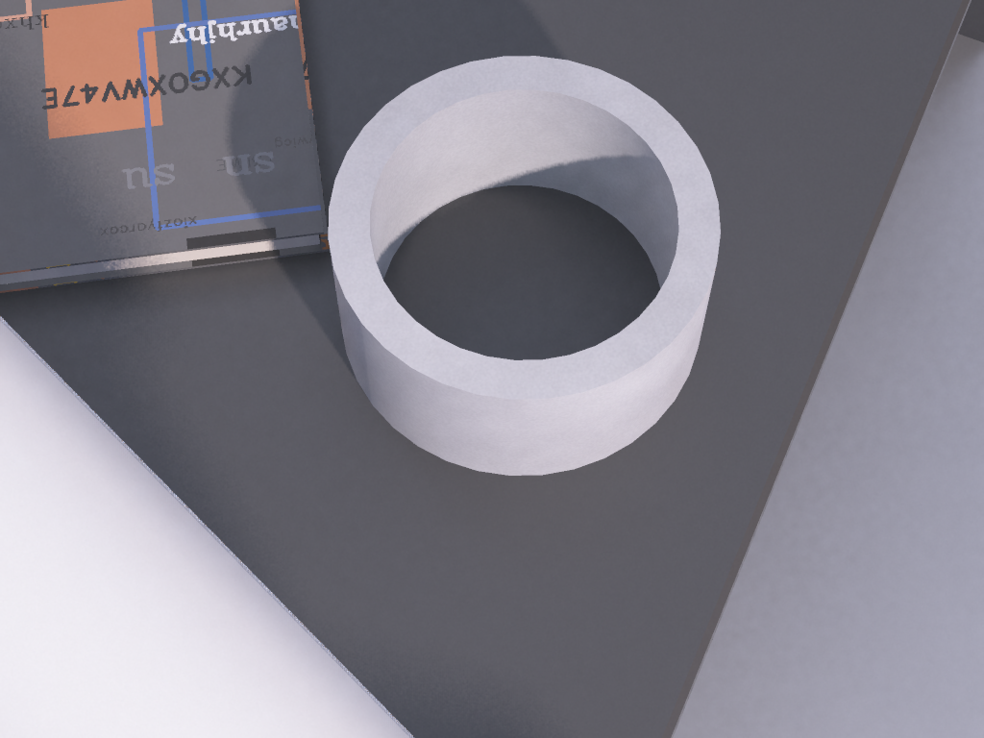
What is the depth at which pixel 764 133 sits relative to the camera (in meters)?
0.558

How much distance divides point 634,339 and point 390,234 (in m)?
0.085

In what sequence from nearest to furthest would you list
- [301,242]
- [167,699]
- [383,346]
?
1. [167,699]
2. [383,346]
3. [301,242]

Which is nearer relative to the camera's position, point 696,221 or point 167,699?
point 167,699

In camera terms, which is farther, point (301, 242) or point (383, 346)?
point (301, 242)

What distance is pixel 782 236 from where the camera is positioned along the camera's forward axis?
0.544 meters

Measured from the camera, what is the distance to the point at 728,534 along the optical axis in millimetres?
507

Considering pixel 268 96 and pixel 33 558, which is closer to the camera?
pixel 33 558

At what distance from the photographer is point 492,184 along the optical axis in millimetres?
548

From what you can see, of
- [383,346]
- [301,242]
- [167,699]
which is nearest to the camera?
[167,699]

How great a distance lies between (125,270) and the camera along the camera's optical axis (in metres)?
0.537

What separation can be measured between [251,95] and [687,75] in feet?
0.403

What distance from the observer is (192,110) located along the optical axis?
1.794ft

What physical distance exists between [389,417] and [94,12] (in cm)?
14.8

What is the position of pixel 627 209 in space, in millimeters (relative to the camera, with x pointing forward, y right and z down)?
(537, 36, -43)

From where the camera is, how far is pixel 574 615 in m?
0.498

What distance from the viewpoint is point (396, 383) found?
1.610 ft

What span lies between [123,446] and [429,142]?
0.991ft

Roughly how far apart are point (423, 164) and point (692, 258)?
79mm

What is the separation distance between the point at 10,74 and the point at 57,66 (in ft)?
0.043

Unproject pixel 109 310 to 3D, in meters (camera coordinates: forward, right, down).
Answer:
(0.534, -0.102, -0.016)

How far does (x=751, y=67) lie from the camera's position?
56.7 centimetres

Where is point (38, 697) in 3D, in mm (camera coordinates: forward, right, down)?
(201, -46, 33)
